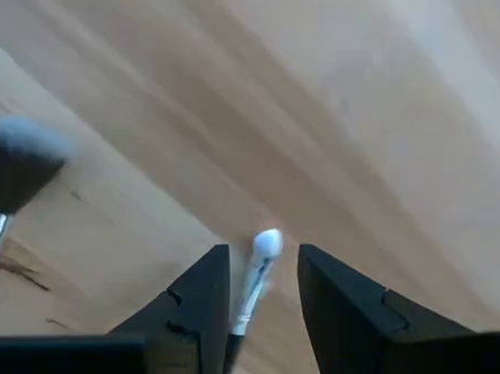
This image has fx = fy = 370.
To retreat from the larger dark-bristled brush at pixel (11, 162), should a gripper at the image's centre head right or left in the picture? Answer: right
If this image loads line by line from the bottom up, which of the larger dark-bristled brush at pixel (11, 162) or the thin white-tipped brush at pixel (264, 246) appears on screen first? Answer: the thin white-tipped brush
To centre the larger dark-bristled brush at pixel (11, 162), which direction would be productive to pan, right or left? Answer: left
